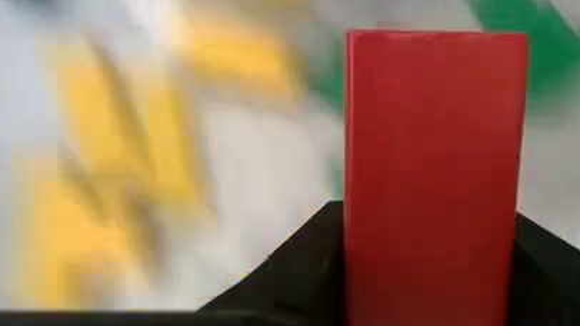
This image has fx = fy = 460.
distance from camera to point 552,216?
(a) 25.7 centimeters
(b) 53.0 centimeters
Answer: a
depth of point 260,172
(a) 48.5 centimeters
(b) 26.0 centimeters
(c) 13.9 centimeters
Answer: b
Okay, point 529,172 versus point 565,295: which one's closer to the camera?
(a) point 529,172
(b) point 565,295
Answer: b
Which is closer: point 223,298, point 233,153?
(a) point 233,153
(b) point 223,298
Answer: b
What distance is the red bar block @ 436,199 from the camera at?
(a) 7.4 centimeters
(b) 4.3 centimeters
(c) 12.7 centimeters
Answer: a
